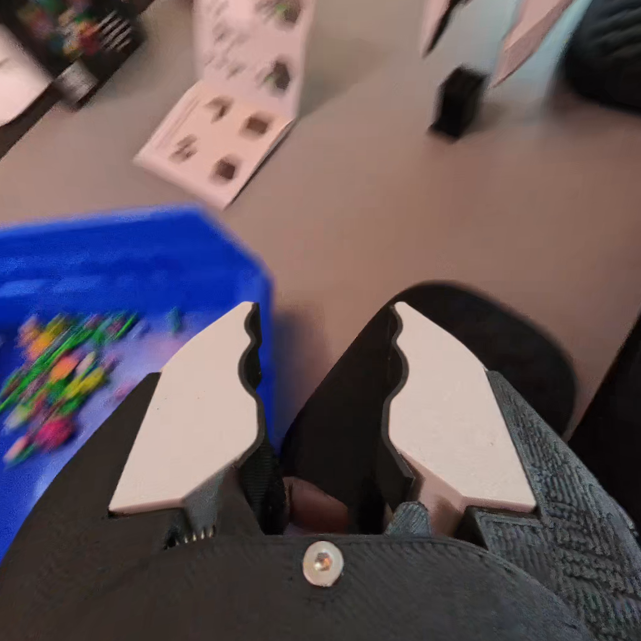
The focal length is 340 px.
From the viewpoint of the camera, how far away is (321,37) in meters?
0.338

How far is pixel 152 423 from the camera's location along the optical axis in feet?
0.250

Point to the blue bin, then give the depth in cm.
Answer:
(54, 277), 22.2 cm

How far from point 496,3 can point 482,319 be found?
30.6 centimetres

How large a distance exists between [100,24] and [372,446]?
47.2 centimetres

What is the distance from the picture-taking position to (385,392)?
205 mm

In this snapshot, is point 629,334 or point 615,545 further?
point 629,334

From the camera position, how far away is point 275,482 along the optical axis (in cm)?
19.3

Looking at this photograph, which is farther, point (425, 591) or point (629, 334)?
point (629, 334)

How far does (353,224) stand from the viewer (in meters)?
0.265

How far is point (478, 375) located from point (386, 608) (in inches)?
2.38

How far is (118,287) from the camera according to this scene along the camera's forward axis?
0.233 meters

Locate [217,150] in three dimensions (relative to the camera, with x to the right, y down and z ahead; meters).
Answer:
(-0.093, -0.152, 0.312)

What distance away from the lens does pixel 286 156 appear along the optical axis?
0.299m

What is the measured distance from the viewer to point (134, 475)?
65 mm

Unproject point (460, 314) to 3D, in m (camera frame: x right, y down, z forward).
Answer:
(0.089, -0.003, 0.213)

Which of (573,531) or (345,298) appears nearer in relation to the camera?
(573,531)

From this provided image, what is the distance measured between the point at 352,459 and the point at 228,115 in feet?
1.041
